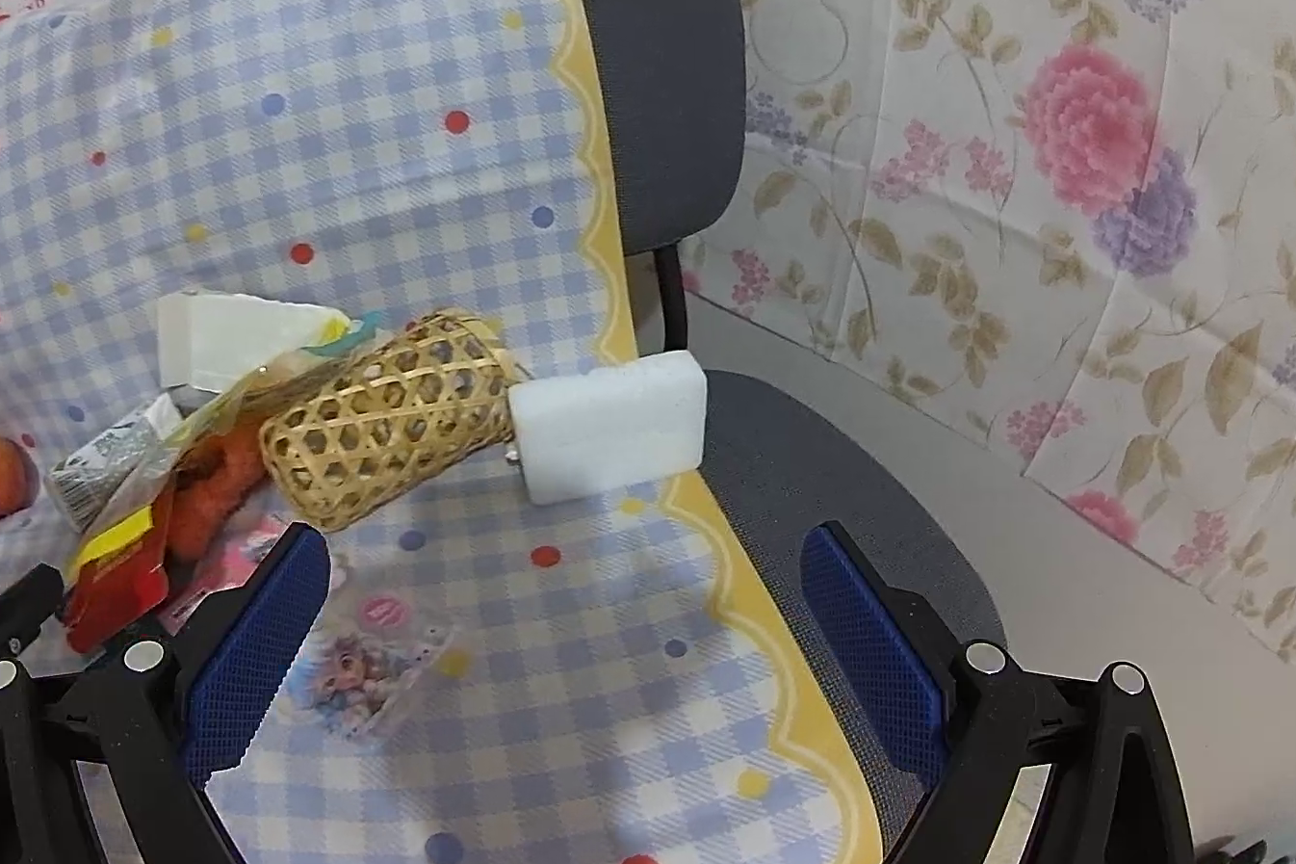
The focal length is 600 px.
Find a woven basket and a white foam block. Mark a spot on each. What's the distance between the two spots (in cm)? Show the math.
Woven basket: at (419, 402), depth ≈ 30.3 cm
White foam block: at (606, 429), depth ≈ 30.8 cm
Difference across the image ≈ 9.8 cm
Depth difference = 30.8 − 30.3 = 0.5 cm
Total distance = √(difference across the image² + depth difference²) = √(9.8² + 0.5²) = 9.8 cm
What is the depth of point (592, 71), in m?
0.356
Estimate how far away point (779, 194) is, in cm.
49.2
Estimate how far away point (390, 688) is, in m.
0.212
